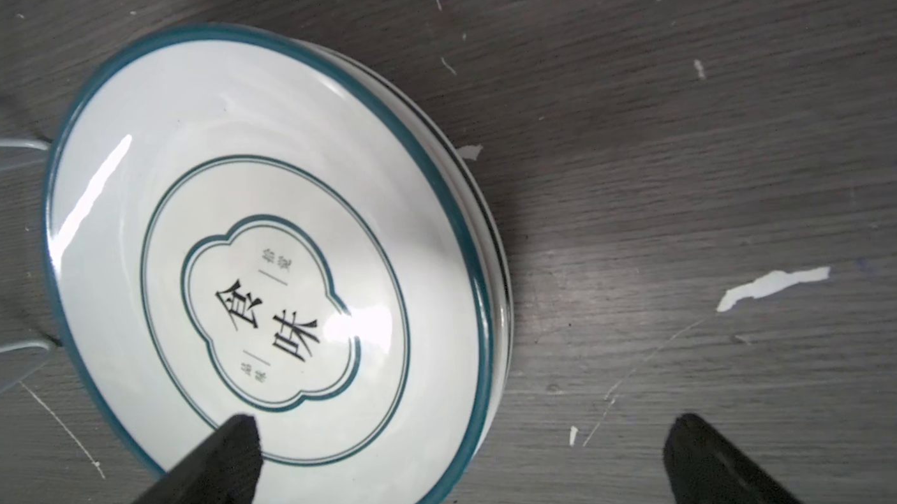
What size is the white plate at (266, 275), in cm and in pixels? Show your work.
True size ≈ 17.3 cm
Edge pixels: (55, 144), (485, 419)
Apparent size = √((485 - 55)² + (419 - 144)²) = 510 px
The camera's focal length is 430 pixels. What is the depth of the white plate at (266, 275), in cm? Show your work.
Depth = focal length × true size / apparent size = 430 × 17.3 / 510 = 14.6 cm
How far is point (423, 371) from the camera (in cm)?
13.6
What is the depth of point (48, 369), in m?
0.250
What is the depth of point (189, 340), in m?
0.167
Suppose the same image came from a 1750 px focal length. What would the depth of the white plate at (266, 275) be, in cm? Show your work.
Depth = focal length × true size / apparent size = 1750 × 17.3 / 510 = 59.4 cm
